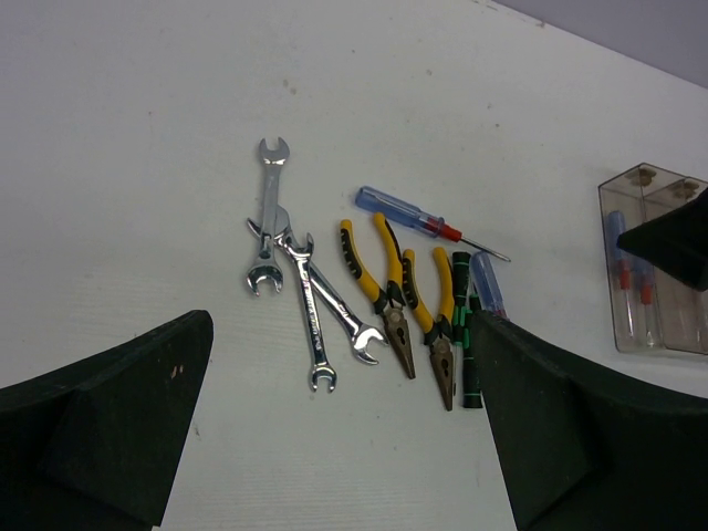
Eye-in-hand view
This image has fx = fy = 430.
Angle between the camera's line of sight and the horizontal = 64°
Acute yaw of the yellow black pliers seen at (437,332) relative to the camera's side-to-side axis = 88°
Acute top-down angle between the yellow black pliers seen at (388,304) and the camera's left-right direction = 71°
